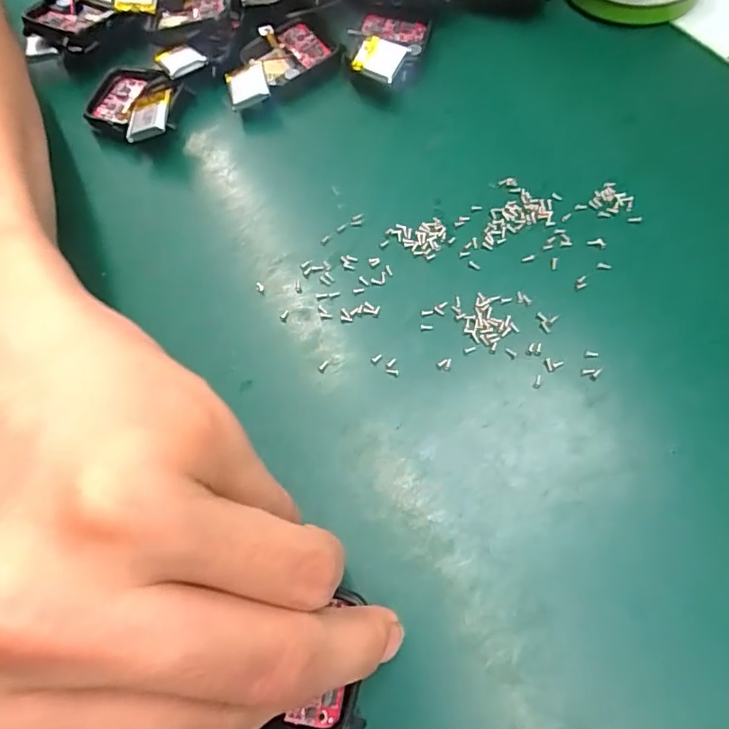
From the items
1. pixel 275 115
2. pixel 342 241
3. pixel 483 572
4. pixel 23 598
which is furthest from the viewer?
pixel 275 115

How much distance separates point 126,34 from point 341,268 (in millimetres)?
174

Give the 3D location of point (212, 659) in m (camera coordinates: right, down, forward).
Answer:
(-0.026, 0.051, 0.094)

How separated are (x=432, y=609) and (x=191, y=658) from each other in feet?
0.282

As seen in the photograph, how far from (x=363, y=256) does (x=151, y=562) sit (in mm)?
146

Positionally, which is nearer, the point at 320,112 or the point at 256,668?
the point at 256,668

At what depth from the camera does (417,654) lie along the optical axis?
15.5 cm

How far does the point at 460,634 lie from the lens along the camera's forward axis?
6.12 inches

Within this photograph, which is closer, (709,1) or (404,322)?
(404,322)

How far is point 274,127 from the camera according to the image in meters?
0.245

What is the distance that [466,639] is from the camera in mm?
155

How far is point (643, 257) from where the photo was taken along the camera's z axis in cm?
20.2

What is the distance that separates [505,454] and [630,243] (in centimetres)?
9.4

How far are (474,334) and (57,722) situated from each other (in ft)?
0.503

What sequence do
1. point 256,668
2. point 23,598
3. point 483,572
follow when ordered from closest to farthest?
point 23,598 → point 256,668 → point 483,572

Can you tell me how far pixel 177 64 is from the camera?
9.51 inches

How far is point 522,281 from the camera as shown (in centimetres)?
19.9

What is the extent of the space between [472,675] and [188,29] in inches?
11.27

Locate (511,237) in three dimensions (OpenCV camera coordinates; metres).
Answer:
(0.057, -0.050, 0.208)

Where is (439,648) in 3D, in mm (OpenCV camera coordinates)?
(21, 80, 155)

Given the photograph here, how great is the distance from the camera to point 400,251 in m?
0.210

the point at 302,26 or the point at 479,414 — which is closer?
the point at 479,414

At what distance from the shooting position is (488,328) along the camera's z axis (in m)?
0.192
